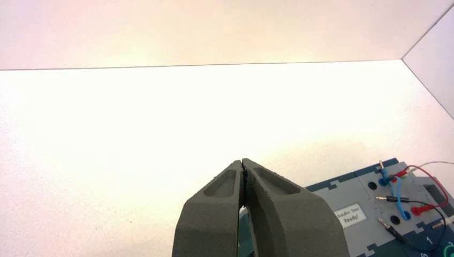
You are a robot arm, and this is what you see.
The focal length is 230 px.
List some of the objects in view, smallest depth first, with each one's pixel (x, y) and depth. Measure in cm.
1. red cable: [416, 211], 36.2 cm
2. gray electronic task board: [352, 196], 36.5 cm

